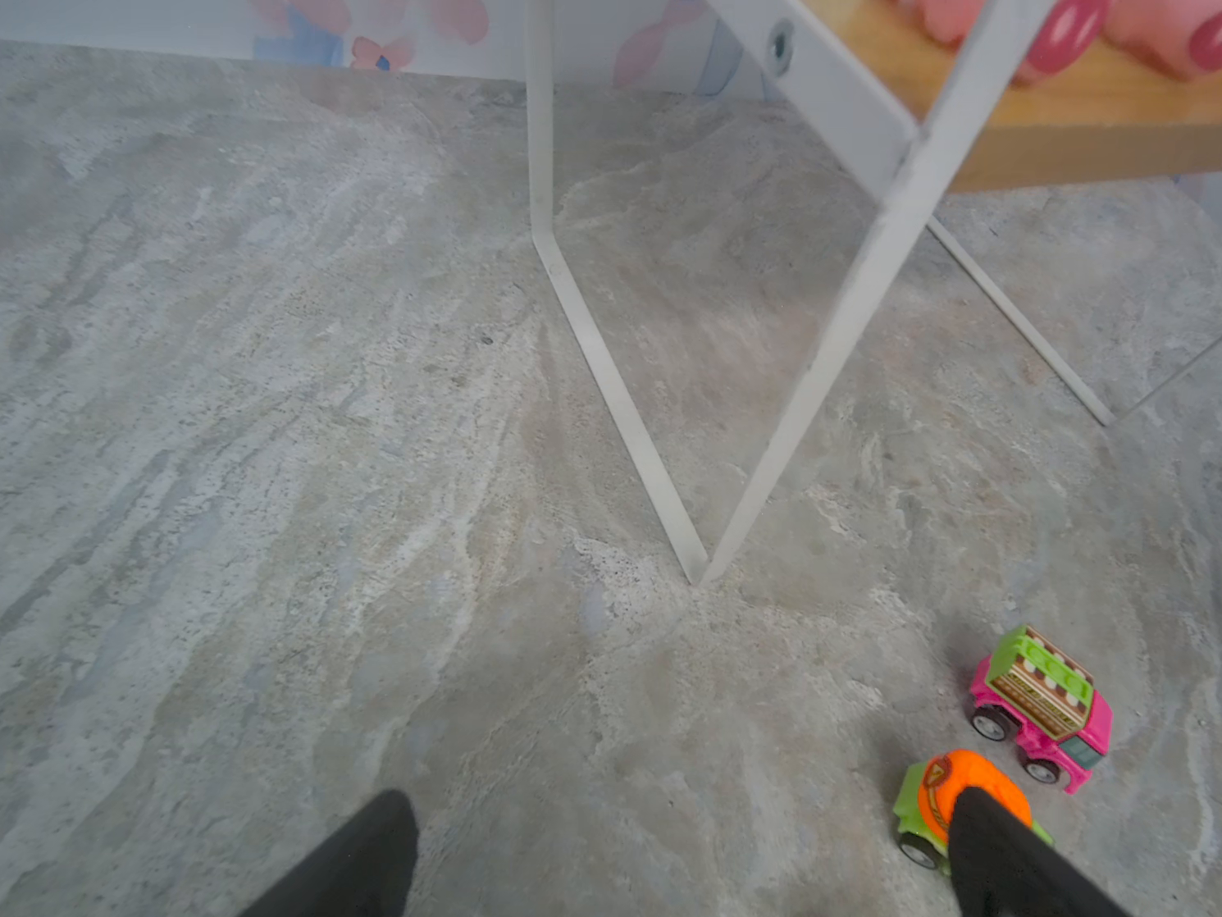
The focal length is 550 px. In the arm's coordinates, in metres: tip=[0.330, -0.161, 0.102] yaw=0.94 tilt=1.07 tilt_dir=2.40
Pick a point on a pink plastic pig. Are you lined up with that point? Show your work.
Pink plastic pig: pixel (1196, 35)
Spot straight below the gripper: (618, 854)
Error right in the image ≈ 0.100 m
Error up in the image ≈ 0.136 m
Image right, in the arm's axes = (cos(yaw), sin(yaw)) = (cos(0.94), sin(0.94)) = (0.590, 0.808)
Image up, in the arm's axes = (-sin(yaw), cos(yaw)) = (-0.808, 0.590)
Move = error right * image right + error up * image up = 0.100 * (0.590, 0.808) + 0.136 * (-0.808, 0.590) = (-0.051, 0.161) m
Goal = tip + move = (0.330, -0.161) + (-0.051, 0.161) = (0.279, 0.000) m
Length of the move = sqrt((-0.051)^2 + 0.161^2) = 0.169 m
Lined up (within 0.02 m)? 0.169 >= 0.02, so no
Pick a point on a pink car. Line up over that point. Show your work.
Pink car: pixel (1042, 705)
Spot straight below the gripper: (618, 854)
Error right in the image ≈ 0.145 m
Error up in the image ≈ 0.041 m
Image right, in the arm's axes = (cos(yaw), sin(yaw)) = (cos(0.94), sin(0.94)) = (0.590, 0.808)
Image up, in the arm's axes = (-sin(yaw), cos(yaw)) = (-0.808, 0.590)
Move = error right * image right + error up * image up = 0.145 * (0.590, 0.808) + 0.041 * (-0.808, 0.590) = (0.052, 0.141) m
Goal = tip + move = (0.330, -0.161) + (0.052, 0.141) = (0.382, -0.020) m
Length of the move = sqrt(0.052^2 + 0.141^2) = 0.150 m
Lined up already (within 0.02 m)? 0.150 >= 0.02, so no
